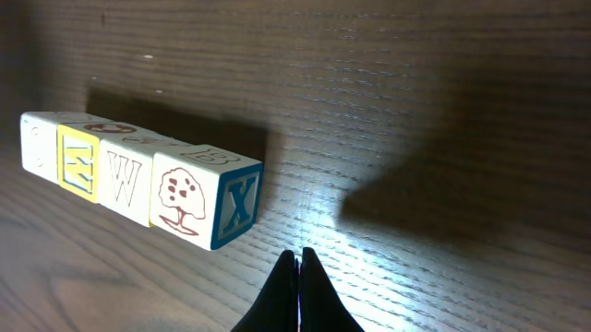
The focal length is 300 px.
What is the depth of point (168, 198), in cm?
10.9
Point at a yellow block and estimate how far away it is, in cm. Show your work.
Position in the image: (78, 143)
Edge pixels: (78, 130), (78, 194)
Size in the image = 194 − 130 = 64 px
True size ≈ 2.9 cm
Distance from the camera = focal length × true size / size in the image = 300 × 2.9 / 64 = 13.6 cm
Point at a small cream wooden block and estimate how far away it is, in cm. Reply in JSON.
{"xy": [127, 150], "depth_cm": 11.5}
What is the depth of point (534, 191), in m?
0.087
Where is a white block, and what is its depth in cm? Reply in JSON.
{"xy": [206, 178], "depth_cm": 10.1}
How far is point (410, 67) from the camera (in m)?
0.096
